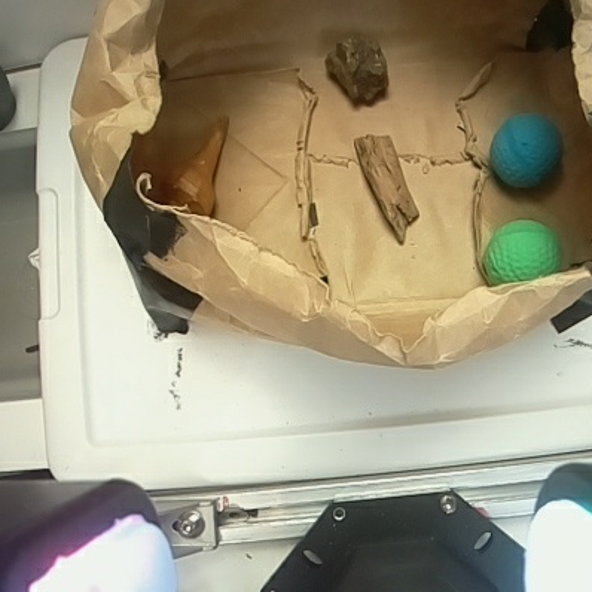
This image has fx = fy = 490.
### How wide is the blue ball at <525, 152> from the gripper's point of view, in cm?
I'd say 3.9 cm.

### The blue ball at <525, 152> is how far from the green ball at <522, 252>, in cm?
approx 6.3 cm

### Where along the depth axis is the blue ball at <525, 152>, counting from the camera, in cm?
The depth is 27.1 cm.

